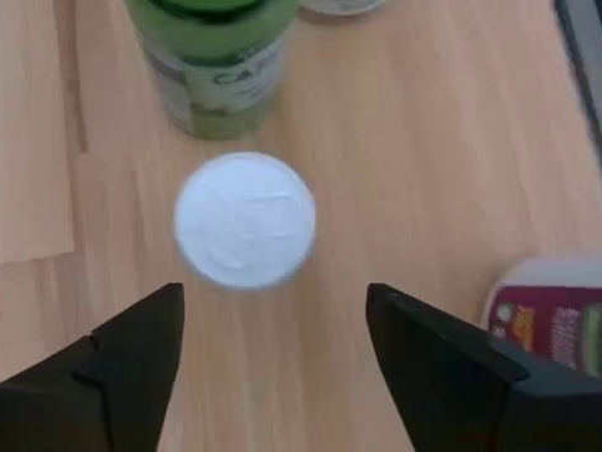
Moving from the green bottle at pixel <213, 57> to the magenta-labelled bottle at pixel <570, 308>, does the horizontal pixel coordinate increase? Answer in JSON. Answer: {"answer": "yes"}
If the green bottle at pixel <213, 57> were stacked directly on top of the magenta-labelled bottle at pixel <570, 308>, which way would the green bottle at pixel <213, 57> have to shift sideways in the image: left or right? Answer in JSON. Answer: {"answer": "right"}
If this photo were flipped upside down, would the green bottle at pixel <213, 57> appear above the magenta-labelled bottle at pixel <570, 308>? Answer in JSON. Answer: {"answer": "no"}
